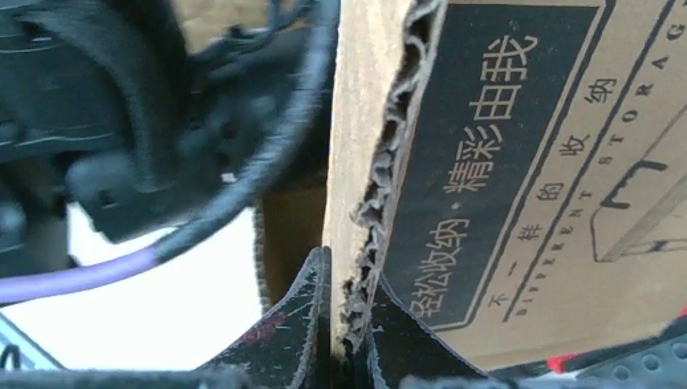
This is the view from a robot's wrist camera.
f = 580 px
Compute the depth of pixel (x=121, y=112) in camera coordinates.
(1) 294 millimeters
(2) 513 millimeters
(3) 168 millimeters
-> 3
How far from the camera would you say pixel (x=478, y=150) is?
(1) 701 millimeters
(2) 164 millimeters
(3) 339 millimeters
-> 2
Pick the farther one: pixel (x=74, y=76) or pixel (x=598, y=175).
(1) pixel (x=74, y=76)
(2) pixel (x=598, y=175)
-> 2
